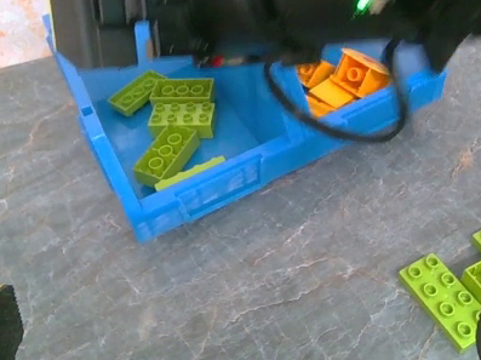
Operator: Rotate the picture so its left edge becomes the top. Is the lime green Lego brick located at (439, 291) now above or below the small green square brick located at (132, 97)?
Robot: below
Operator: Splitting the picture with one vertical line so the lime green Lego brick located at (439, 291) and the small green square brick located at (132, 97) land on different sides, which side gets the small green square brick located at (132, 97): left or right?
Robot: left
